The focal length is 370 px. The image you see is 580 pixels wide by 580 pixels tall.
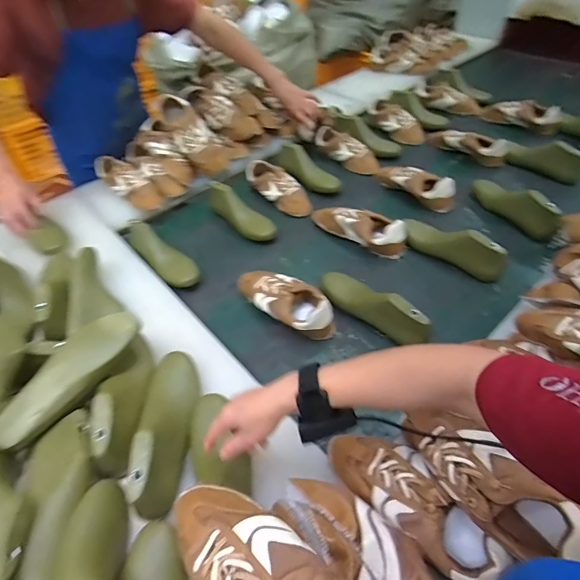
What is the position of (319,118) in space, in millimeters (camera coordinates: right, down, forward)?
(100, -573, 1246)

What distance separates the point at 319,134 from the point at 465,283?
723 mm

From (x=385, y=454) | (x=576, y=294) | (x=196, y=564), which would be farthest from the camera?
(x=576, y=294)

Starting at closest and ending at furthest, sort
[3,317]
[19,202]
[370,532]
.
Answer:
[370,532] → [3,317] → [19,202]

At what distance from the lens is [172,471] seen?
0.527 m

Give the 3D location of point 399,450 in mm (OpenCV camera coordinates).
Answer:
(158, 231, 537)

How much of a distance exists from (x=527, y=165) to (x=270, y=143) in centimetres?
83.7

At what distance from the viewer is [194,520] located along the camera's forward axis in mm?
409

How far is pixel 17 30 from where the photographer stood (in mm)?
853

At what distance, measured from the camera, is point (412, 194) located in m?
1.089

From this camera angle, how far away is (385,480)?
502 millimetres

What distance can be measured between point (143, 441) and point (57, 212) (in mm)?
822

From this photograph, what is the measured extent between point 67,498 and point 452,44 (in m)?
2.299

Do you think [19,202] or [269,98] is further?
[269,98]

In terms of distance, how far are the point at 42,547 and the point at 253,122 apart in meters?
1.069

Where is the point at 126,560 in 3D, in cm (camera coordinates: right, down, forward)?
(-20.0, 33.0, 45.6)

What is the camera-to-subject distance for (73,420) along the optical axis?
1.827 feet

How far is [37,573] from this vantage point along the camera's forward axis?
43.6 cm

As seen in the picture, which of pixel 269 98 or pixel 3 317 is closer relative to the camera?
pixel 3 317

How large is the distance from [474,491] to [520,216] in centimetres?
78.4

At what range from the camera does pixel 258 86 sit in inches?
49.13

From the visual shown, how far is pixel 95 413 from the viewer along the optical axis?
1.778 feet

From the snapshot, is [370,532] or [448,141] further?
[448,141]
